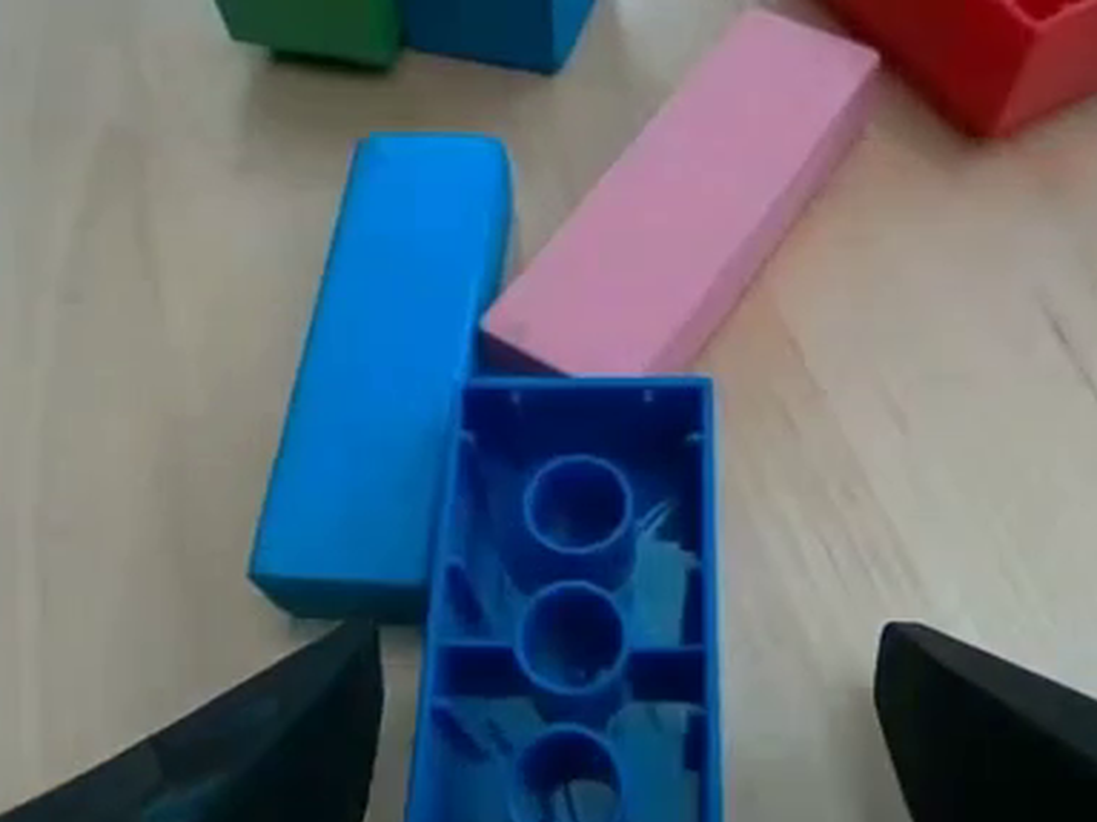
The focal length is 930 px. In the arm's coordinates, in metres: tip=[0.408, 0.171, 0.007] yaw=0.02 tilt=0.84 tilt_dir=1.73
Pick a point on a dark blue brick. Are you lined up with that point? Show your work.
Dark blue brick: pixel (568, 703)
Where the gripper would land if lowered straight down: (637, 672)
Offset right in the image ≈ -0.006 m
Offset up in the image ≈ -0.007 m
Image right, in the arm's axes = (cos(yaw), sin(yaw)) = (cos(0.02), sin(0.02)) = (1.000, 0.020)
Image up, in the arm's axes = (-sin(yaw), cos(yaw)) = (-0.020, 1.000)
Move = offset right * image right + offset up * image up = -0.006 * (1.000, 0.020) + (-0.007) * (-0.020, 1.000) = (-0.006, -0.007) m
Goal = tip + move = (0.408, 0.171) + (-0.006, -0.007) = (0.402, 0.164) m
Distance to move = sqrt((-0.006)^2 + (-0.007)^2) = 0.009 m
Lined up (within 0.02 m)? 0.009 < 0.02, so yes
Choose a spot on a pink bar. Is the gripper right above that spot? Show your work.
Pink bar: pixel (683, 199)
Where the gripper would land if lowered straight down: (637, 672)
Offset right in the image ≈ 0.009 m
Offset up in the image ≈ 0.069 m
Image right, in the arm's axes = (cos(yaw), sin(yaw)) = (cos(0.02), sin(0.02)) = (1.000, 0.020)
Image up, in the arm's axes = (-sin(yaw), cos(yaw)) = (-0.020, 1.000)
Move = offset right * image right + offset up * image up = 0.009 * (1.000, 0.020) + 0.069 * (-0.020, 1.000) = (0.008, 0.069) m
Goal = tip + move = (0.408, 0.171) + (0.008, 0.069) = (0.416, 0.240) m
Distance to move = sqrt(0.008^2 + 0.069^2) = 0.069 m
Lined up (within 0.02 m)? 0.069 >= 0.02, so no
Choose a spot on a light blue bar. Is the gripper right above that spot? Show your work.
Light blue bar: pixel (379, 362)
Where the gripper would land if lowered straight down: (637, 672)
Offset right in the image ≈ -0.032 m
Offset up in the image ≈ 0.042 m
Image right, in the arm's axes = (cos(yaw), sin(yaw)) = (cos(0.02), sin(0.02)) = (1.000, 0.020)
Image up, in the arm's axes = (-sin(yaw), cos(yaw)) = (-0.020, 1.000)
Move = offset right * image right + offset up * image up = -0.032 * (1.000, 0.020) + 0.042 * (-0.020, 1.000) = (-0.033, 0.041) m
Goal = tip + move = (0.408, 0.171) + (-0.033, 0.041) = (0.375, 0.212) m
Distance to move = sqrt((-0.033)^2 + 0.041^2) = 0.053 m
Lined up (within 0.02 m)? 0.053 >= 0.02, so no
